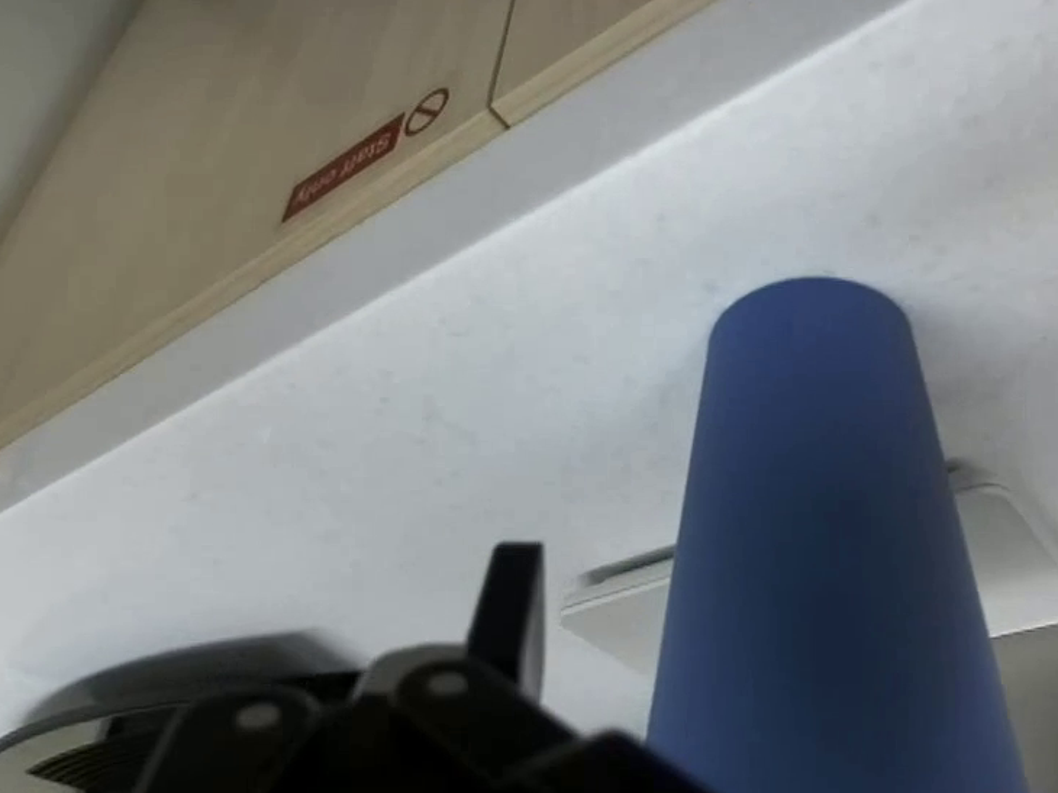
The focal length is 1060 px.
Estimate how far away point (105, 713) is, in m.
0.490
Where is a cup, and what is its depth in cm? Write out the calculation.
Position in the image: (818, 524)
Endpoints: (666, 609), (963, 534)
Size in the image = sqrt((963 - 666)**2 + (609 - 534)**2) = 306 px
Physical size ~ 7.1 cm
Depth = focal length * physical size / size in the image = 1060 * 7.1 / 306 = 24.6 cm
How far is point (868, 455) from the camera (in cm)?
24.7
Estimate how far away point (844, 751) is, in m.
0.197
